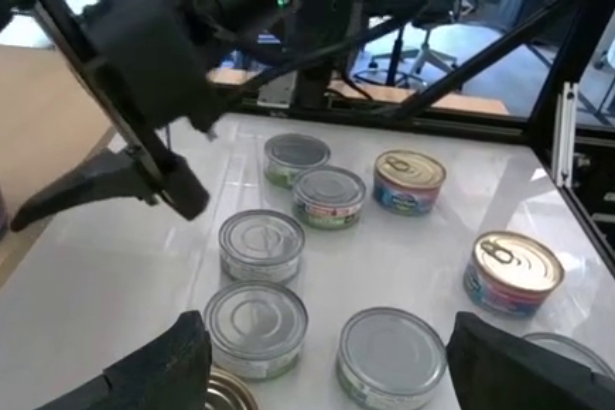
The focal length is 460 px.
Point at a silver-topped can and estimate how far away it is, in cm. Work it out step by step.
Location: (299, 153)
Endpoints: (266, 160), (327, 160)
Apparent size = 327 - 266 = 61 px
Actual size ≈ 7.6 cm
Depth = focal length * actual size / apparent size = 460 * 7.6 / 61 = 57.3 cm
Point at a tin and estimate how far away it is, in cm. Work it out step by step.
Location: (409, 176)
Endpoints: (373, 174), (439, 190)
Apparent size = sqrt((439 - 373)^2 + (190 - 174)^2) = 68 px
Actual size ≈ 7.9 cm
Depth = focal length * actual size / apparent size = 460 * 7.9 / 68 = 53.4 cm
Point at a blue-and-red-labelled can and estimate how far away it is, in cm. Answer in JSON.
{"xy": [515, 270], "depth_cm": 42.6}
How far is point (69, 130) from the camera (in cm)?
34.5
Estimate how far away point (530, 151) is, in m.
0.702
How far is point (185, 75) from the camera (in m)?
0.195
